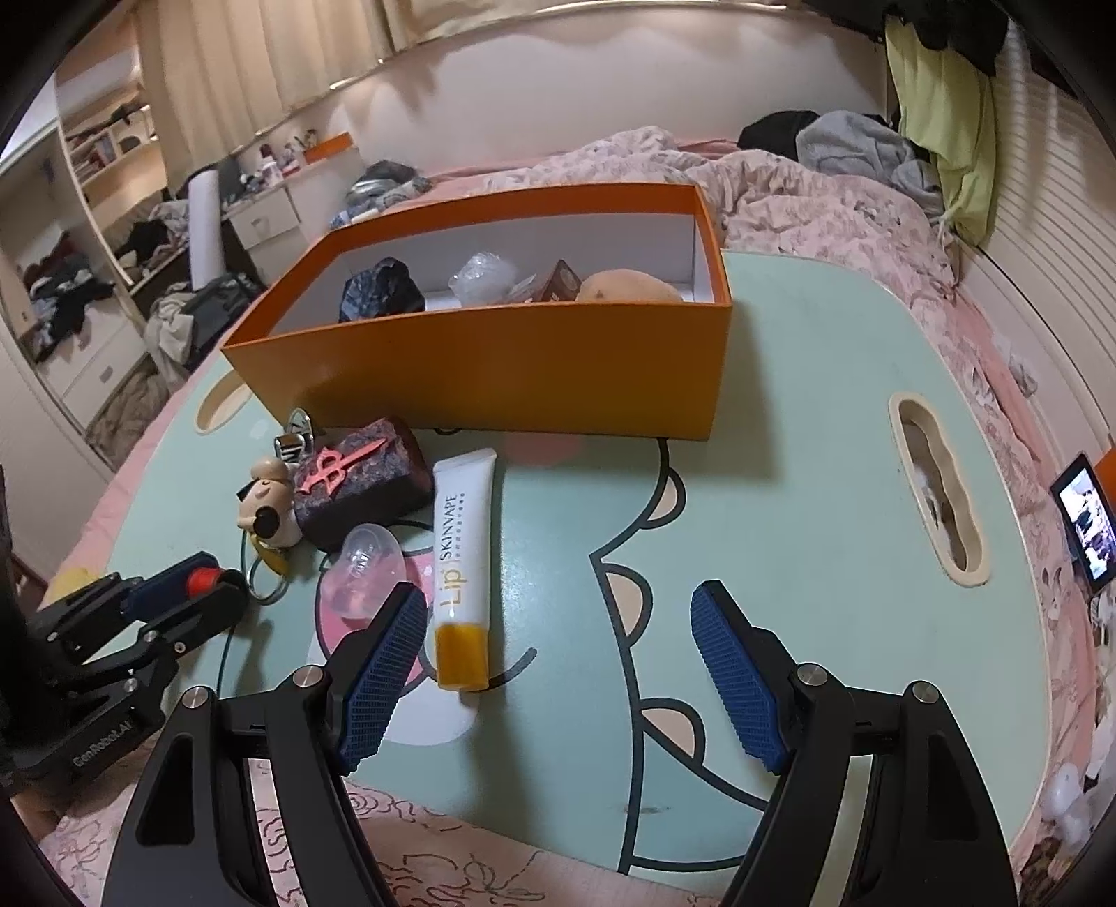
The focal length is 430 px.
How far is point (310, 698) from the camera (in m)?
0.063
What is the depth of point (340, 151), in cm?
109.0
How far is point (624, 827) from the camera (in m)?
0.096
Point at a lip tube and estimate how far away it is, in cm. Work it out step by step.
Location: (462, 480)
Opposite edges: (435, 568), (489, 570)
Apparent span = √((489 - 435)² + (570 - 568)²) = 54 px
Actual span ≈ 1.9 cm
Depth = focal length × actual span / apparent span = 430 × 1.9 / 54 = 15.1 cm
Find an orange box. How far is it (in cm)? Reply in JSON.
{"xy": [529, 366], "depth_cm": 15.2}
